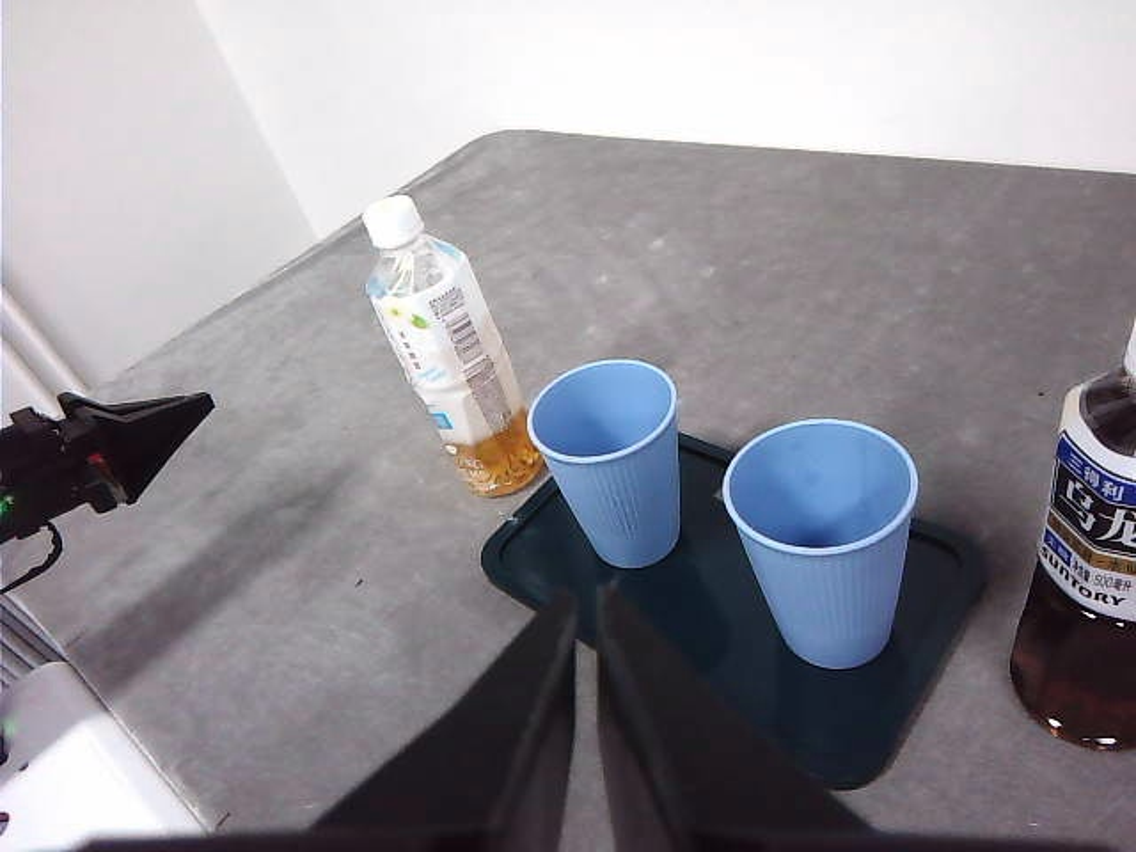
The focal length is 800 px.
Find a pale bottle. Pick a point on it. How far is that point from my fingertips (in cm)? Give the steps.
Where the fingertips would meet: pixel (588, 615), depth ≈ 12.3 cm
Pale bottle: pixel (446, 348), depth ≈ 46.7 cm
Ahead = object depth - fingertip depth = 46.7 - 12.3 = 34.4 cm
Right of the fingertips ≈ -8.0 cm
Down from the fingertips ≈ -7.3 cm
Straight-line distance = sqrt(ahead^2 + right^2 + down^2) = sqrt(34.4^2 + (-8.0)^2 + (-7.3)^2) = 36.1 cm
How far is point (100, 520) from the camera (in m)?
0.66
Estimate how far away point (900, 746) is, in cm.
37.1
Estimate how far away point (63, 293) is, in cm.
124.3
